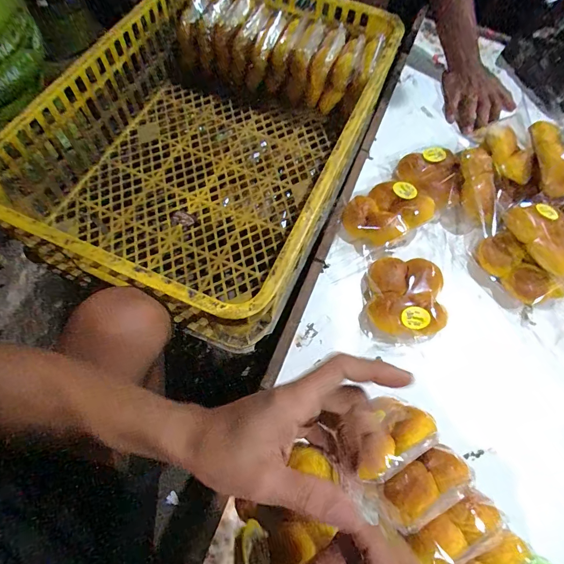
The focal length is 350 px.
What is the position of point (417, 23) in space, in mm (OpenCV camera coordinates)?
(304, -579, 834)

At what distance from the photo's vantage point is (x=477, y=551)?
0.320m

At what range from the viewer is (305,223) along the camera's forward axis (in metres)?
0.436

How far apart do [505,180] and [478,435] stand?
403mm

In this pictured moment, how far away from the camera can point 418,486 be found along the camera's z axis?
348 millimetres

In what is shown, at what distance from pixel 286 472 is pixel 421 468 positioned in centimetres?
23.3

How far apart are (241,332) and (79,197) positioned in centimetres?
38.1

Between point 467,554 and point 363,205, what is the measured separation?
1.486 feet

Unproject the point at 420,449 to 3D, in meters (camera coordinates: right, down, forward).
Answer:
(0.148, 0.180, 0.366)

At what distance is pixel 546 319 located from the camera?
53.9 centimetres

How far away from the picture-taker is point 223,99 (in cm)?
72.7

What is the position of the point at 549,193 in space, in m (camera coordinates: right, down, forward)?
(0.431, -0.141, 0.587)

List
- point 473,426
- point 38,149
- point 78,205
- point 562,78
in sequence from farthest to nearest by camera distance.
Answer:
point 562,78
point 78,205
point 38,149
point 473,426

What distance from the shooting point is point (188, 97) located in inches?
28.60

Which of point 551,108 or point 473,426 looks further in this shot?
point 551,108

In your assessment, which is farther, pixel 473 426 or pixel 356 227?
pixel 356 227

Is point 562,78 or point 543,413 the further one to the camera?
point 562,78

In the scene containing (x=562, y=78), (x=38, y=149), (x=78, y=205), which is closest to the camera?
(x=38, y=149)

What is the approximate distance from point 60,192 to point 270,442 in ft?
1.971

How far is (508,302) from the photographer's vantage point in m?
0.547

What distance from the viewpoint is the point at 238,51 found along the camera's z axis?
676 mm

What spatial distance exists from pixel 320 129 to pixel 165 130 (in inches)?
11.99

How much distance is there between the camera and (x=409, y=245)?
57.7cm
